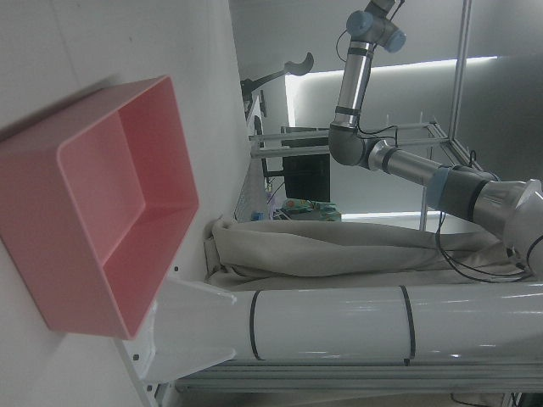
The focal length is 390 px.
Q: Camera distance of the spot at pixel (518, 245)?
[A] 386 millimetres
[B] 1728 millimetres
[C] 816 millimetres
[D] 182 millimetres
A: C
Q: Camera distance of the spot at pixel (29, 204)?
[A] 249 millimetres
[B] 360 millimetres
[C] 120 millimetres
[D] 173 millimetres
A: B
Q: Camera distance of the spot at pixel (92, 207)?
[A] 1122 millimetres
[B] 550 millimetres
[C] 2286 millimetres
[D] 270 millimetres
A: B
